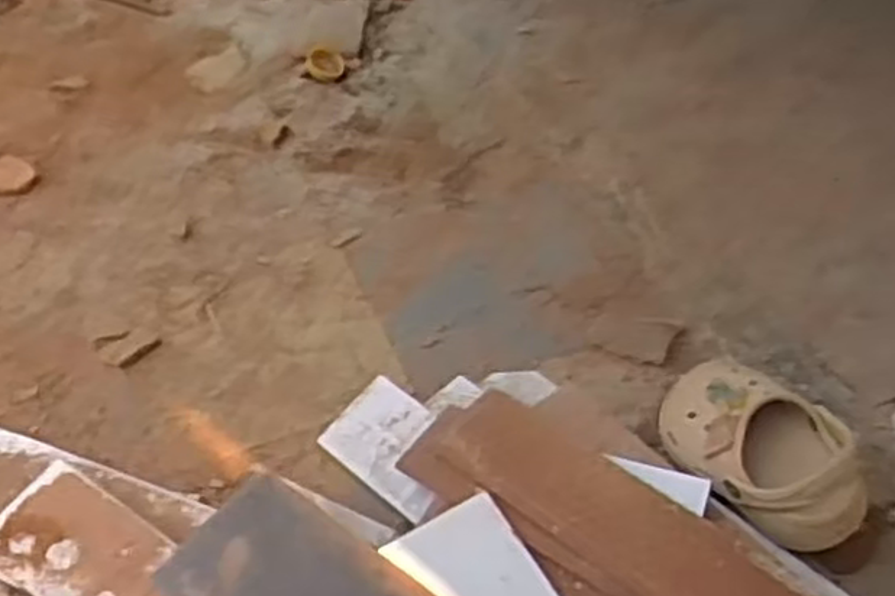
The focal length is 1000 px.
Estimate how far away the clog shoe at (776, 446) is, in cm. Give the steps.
Edge pixels: (679, 377), (862, 526)
True size across the line of sight ~ 16.4 cm
Size in the image = sqrt((862 - 679)**2 + (526 - 377)**2) = 236 px
Distance from the camera = focal length * true size / size in the image = 1000 * 16.4 / 236 = 69.5 cm
